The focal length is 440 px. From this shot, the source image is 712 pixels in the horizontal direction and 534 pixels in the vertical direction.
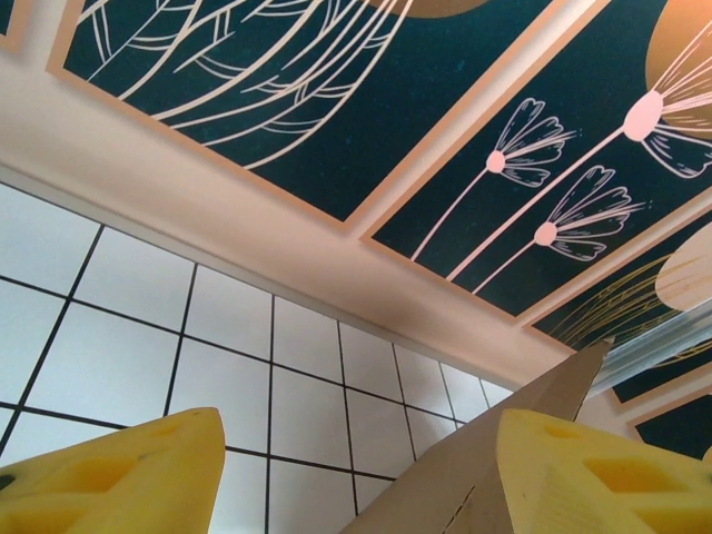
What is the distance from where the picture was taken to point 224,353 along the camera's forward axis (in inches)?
17.45

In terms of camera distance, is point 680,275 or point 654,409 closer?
point 680,275

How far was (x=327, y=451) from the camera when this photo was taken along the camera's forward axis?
1.477ft

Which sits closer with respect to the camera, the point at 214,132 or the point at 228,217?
the point at 214,132

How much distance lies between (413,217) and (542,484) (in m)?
0.472

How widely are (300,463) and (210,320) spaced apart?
0.554 feet

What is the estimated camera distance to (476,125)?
17.93 inches

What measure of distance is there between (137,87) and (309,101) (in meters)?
0.155

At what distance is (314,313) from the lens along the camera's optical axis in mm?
570

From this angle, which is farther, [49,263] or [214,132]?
[214,132]

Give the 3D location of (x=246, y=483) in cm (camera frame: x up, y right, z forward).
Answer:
(-18.4, -9.2, 37.6)

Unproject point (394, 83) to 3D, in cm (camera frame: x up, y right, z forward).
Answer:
(17.6, 3.8, 41.6)

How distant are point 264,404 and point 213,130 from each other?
274 millimetres

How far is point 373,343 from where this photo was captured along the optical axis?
0.612m

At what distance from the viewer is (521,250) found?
59.6 cm

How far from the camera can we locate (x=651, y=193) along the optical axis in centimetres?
54.8

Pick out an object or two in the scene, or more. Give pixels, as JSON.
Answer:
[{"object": "box", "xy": [445, 490]}]

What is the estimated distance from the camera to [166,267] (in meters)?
0.461
